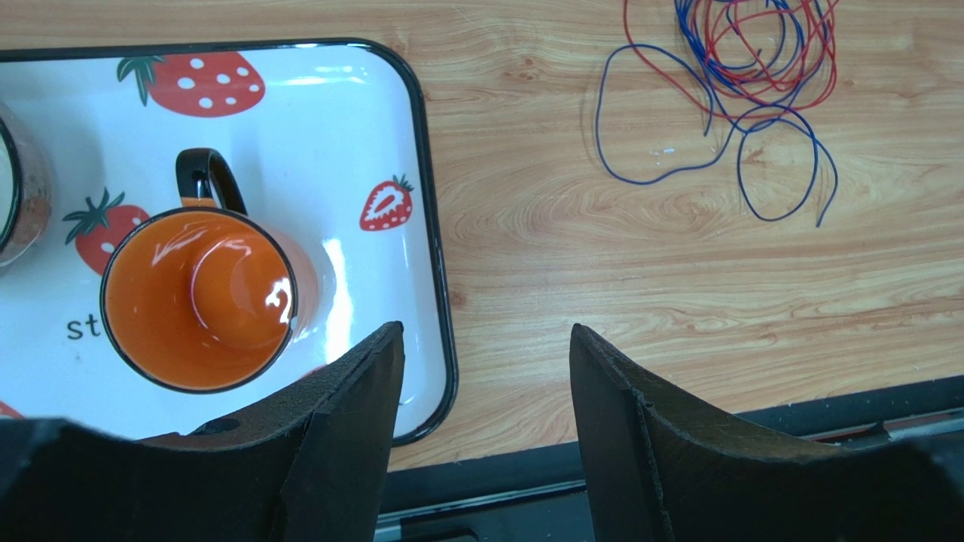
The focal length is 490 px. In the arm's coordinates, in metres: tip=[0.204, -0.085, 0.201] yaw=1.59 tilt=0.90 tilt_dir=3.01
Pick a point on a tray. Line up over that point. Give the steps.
Tray: pixel (379, 271)
Where the gripper would land: (436, 306)
Gap right in the picture ≈ -0.039 m
Gap up in the picture ≈ 0.024 m
Picture right, in the arm's axes = (cos(yaw), sin(yaw)) = (cos(1.59), sin(1.59)) = (-0.019, 1.000)
Picture up, in the arm's axes = (-sin(yaw), cos(yaw)) = (-1.000, -0.019)
Move = gap right × picture right + gap up × picture up = -0.039 × (-0.019, 1.000) + 0.024 × (-1.000, -0.019) = (-0.023, -0.039) m
New position = tip + move = (0.204, -0.085) + (-0.023, -0.039) = (0.181, -0.124) m
Length of the move = √((-0.023)² + (-0.039)²) = 0.045 m
Lined up to begin with (within 0.02 m)? 0.045 ≥ 0.02, so no
